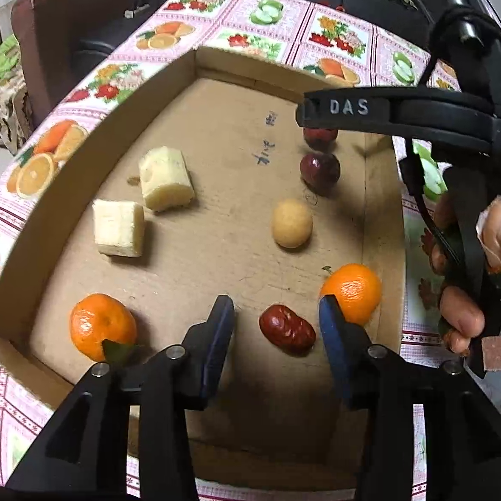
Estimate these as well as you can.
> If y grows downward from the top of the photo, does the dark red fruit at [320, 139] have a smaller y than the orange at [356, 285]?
Yes
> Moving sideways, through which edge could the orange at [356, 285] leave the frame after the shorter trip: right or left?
Right
